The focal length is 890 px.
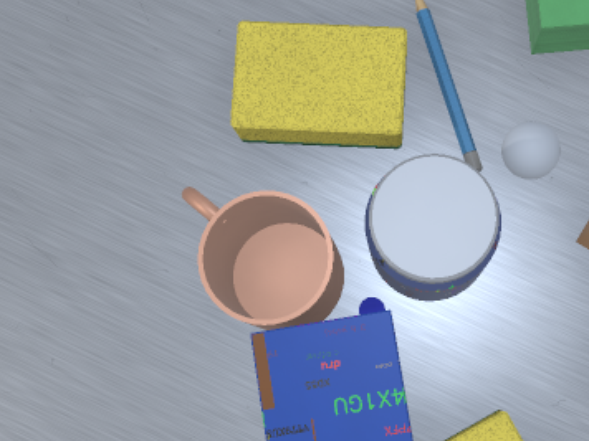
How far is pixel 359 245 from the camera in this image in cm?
62.0

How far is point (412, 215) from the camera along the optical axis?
519 millimetres

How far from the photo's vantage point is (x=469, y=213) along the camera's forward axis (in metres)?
0.515

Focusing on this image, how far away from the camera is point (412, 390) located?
59.8 centimetres

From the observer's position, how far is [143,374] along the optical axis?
2.042 feet

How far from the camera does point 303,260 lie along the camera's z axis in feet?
2.030

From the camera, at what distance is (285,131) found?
605 mm

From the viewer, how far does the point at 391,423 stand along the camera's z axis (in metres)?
0.417
